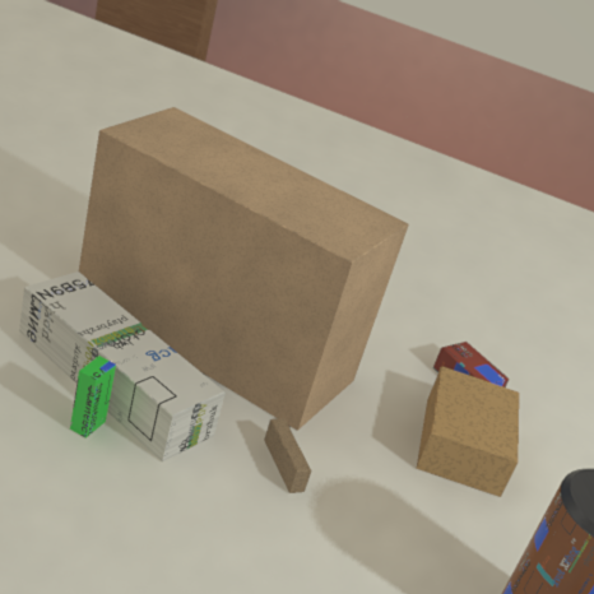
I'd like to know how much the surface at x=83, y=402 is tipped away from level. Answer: approx. 90°
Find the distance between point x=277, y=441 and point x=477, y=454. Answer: approx. 14.7 cm
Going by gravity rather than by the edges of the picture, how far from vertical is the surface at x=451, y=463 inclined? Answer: approx. 0°
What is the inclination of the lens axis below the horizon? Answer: approx. 31°
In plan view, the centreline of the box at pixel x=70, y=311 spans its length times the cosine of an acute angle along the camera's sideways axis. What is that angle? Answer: approx. 43°
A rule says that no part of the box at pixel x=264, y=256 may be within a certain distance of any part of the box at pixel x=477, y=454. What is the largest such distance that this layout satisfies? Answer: approx. 6.3 cm
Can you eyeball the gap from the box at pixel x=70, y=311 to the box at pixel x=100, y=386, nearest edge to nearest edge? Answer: approx. 0.8 cm
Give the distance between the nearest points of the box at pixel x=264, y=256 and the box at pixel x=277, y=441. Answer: approx. 1.9 cm
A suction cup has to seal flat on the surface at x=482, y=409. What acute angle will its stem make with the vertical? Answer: approx. 0°
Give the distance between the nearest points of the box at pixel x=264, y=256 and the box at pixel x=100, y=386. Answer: approx. 10.0 cm
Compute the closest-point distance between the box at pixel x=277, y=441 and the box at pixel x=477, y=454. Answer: approx. 9.8 cm
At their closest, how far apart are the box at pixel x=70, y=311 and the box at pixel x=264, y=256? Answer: approx. 2.2 cm
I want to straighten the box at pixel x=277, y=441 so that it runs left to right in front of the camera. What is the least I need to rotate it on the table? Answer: approx. 69°
